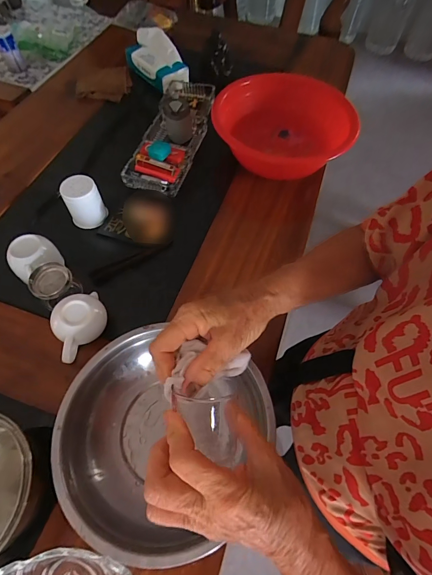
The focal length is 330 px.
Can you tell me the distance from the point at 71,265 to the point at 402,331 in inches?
20.82

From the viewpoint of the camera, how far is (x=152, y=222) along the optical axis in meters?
0.610

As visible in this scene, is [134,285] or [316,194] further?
[316,194]

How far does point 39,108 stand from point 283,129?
57.8 cm

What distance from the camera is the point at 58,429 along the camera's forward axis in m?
0.407

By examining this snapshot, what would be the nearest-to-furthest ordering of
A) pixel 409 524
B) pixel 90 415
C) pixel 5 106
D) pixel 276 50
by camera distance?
pixel 409 524 < pixel 90 415 < pixel 5 106 < pixel 276 50

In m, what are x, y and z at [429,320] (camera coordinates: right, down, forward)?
(0.166, 0.025, 0.249)

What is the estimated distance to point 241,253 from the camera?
2.049 ft

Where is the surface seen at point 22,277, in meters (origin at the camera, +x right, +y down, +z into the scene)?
(-0.317, -0.017, 0.549)

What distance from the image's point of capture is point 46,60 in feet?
3.851

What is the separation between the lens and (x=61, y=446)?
39.8 cm

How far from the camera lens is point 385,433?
0.299 metres

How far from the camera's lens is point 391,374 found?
0.281 m

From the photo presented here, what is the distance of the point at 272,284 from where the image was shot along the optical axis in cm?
30.4

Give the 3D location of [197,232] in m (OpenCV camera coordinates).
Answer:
(-0.035, -0.109, 0.635)

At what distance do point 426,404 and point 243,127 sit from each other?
682mm

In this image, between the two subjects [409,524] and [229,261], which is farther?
[229,261]

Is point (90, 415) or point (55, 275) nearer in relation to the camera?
point (90, 415)

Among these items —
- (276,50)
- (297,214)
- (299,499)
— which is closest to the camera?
(299,499)

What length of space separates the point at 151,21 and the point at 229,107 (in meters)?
0.570

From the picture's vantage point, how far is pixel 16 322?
0.537 meters

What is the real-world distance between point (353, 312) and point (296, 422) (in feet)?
0.576

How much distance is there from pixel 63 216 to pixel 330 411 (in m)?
0.581
